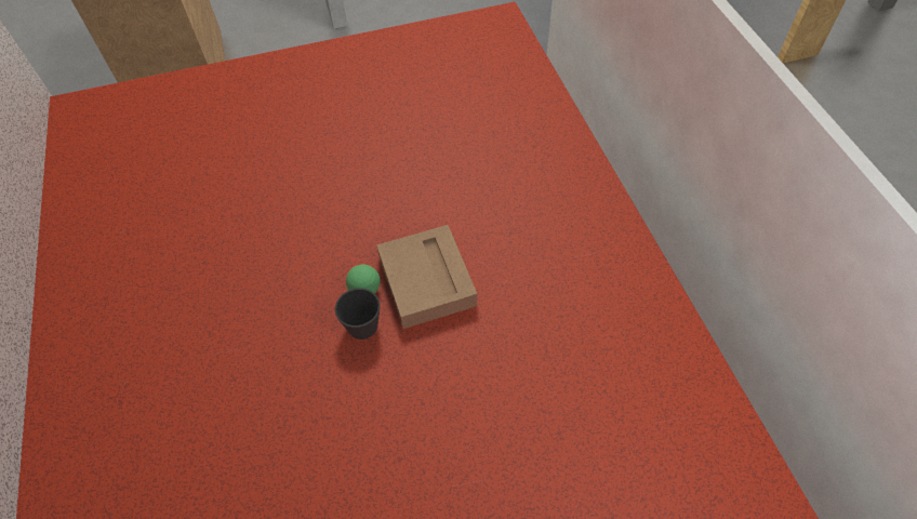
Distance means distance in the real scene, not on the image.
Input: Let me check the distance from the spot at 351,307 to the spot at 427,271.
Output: approximately 137 mm
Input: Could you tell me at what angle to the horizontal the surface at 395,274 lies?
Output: approximately 0°
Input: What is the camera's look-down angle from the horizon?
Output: approximately 55°
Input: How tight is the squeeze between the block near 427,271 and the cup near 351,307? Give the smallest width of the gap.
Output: approximately 29 mm
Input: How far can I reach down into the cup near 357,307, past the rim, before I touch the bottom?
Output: approximately 57 mm
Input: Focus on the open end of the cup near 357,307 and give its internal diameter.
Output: approximately 65 mm
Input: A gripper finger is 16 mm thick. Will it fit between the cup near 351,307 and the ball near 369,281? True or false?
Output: false
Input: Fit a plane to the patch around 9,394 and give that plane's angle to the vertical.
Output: approximately 0°
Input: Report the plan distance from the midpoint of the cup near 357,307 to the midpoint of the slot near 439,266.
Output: approximately 155 mm
